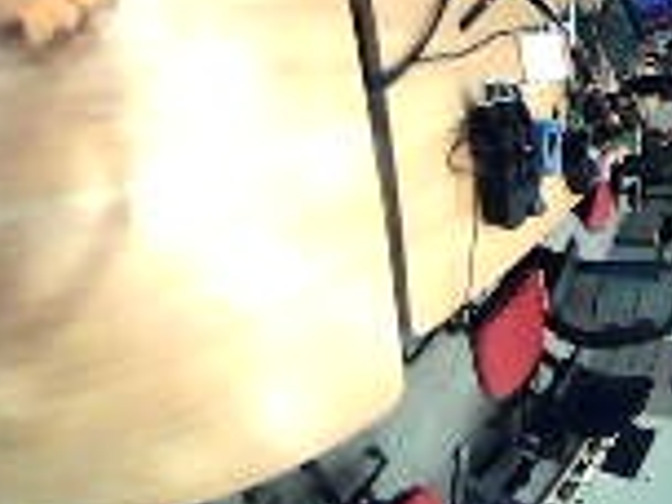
Is the spot at [347, 338] farther from the camera than the spot at [484, 223]?

No.

Which one's nearer, the spot at [355, 351] or the spot at [479, 369]? Use a full sentence.

Between the spot at [479, 369] and the spot at [355, 351], the nearer to the camera turns out to be the spot at [355, 351].

How far back from the lens is the spot at [298, 112]? Use a full sentence.

From the lens, the spot at [298, 112] is about 25.2 cm away.

depth from camera for the spot at [245, 271]
Use a full sentence.

The z-distance from the camera to the spot at [245, 271] is 26.6 cm.

Is the spot at [532, 33] more than 35 cm from where the picture was taken?

Yes.

Based on this photo, what's the distance between the spot at [355, 351] and the spot at [479, 369]? Use a full sentence.

The distance separating the spot at [355, 351] and the spot at [479, 369] is roughly 92.9 cm.

